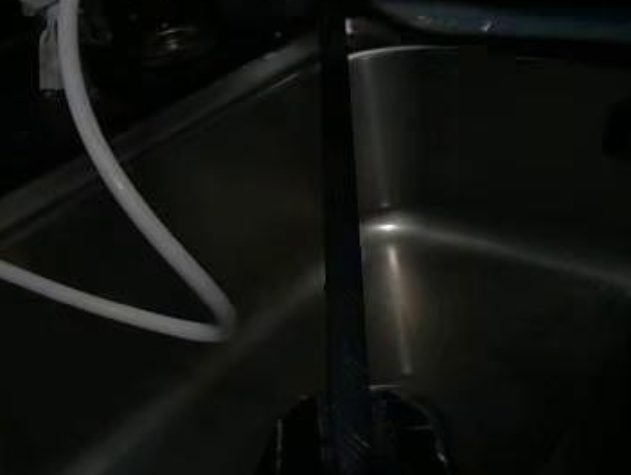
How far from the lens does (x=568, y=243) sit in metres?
0.587

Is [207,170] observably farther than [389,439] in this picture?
Yes

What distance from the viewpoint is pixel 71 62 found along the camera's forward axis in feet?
1.227

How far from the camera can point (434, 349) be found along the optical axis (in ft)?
1.794

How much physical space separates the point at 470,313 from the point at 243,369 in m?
0.182

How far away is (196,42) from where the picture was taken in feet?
1.886

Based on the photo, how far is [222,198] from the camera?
54.4cm

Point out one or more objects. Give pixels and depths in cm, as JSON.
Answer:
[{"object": "dark utensil", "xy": [340, 231], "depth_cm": 10.6}]

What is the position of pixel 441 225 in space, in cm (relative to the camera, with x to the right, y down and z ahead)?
(10.8, -0.9, 62.8)

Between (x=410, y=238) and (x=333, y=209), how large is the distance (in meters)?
0.529

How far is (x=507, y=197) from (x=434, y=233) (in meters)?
0.069

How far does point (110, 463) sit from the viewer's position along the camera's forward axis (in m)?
0.474

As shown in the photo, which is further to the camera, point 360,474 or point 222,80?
point 222,80

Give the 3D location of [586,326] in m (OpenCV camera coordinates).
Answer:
(0.203, 0.067, 0.544)

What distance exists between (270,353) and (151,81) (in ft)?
0.730

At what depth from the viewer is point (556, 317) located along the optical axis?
1.819ft

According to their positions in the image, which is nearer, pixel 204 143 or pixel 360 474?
pixel 360 474

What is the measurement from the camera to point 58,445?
17.87 inches
